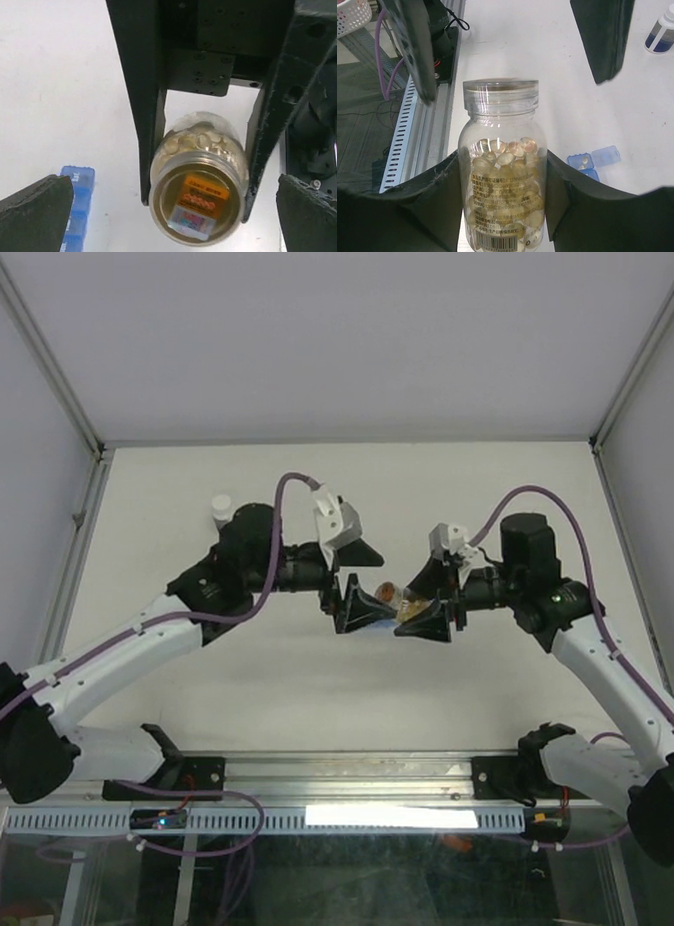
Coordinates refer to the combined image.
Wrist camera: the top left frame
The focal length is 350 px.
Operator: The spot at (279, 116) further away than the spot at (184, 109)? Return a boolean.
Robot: false
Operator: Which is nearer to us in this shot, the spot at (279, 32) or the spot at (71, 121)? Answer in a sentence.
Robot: Measured from the camera, the closer of the spot at (279, 32) and the spot at (71, 121) is the spot at (279, 32).
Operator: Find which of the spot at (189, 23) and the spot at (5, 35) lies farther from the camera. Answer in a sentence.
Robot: Comparing the spot at (189, 23) with the spot at (5, 35), the object at greater depth is the spot at (5, 35).
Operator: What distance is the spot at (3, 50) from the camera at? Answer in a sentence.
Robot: The z-distance from the camera to the spot at (3, 50) is 535 millimeters.
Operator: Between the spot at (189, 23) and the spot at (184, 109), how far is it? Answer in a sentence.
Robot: The segment joining the spot at (184, 109) and the spot at (189, 23) has a length of 334 millimeters.
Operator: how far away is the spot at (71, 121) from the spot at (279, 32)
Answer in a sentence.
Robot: The spot at (279, 32) and the spot at (71, 121) are 366 millimeters apart.
